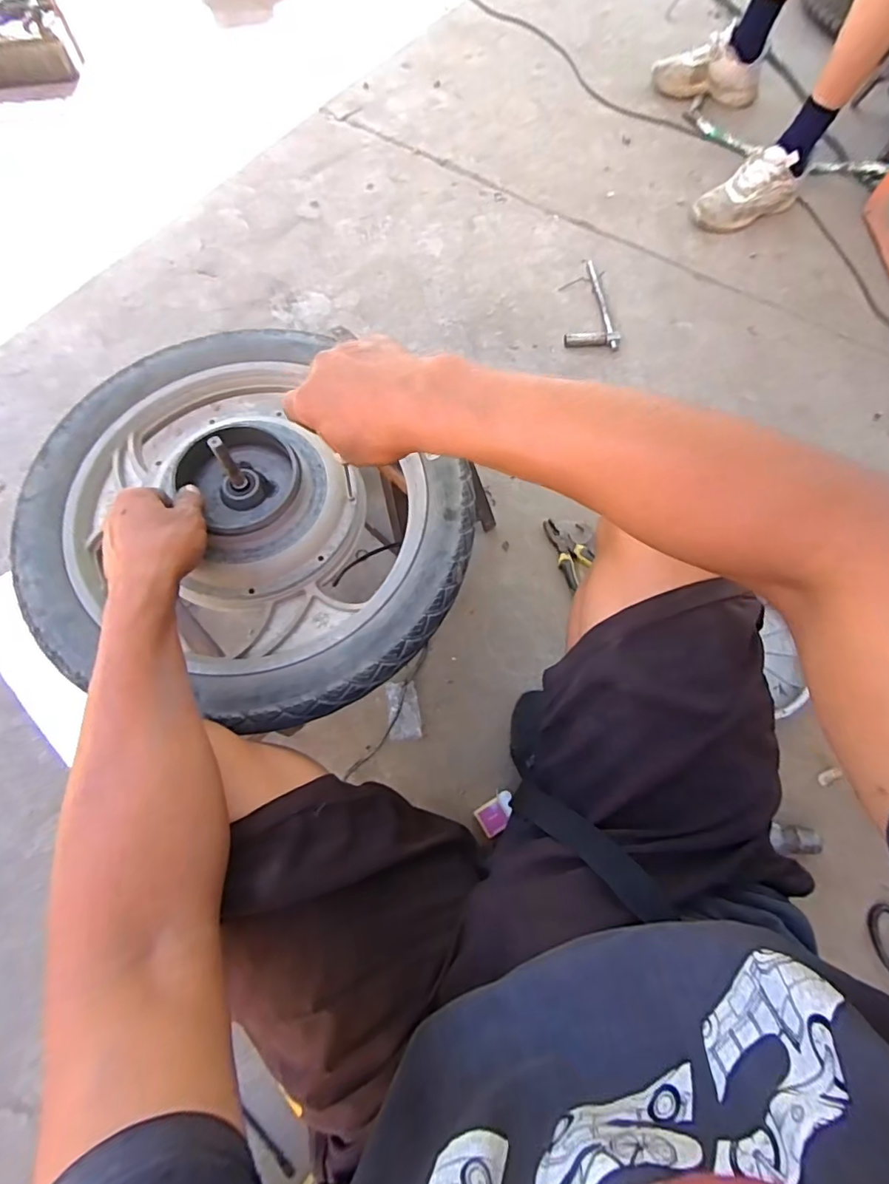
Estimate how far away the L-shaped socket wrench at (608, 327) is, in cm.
102.9
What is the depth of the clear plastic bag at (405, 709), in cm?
75.9
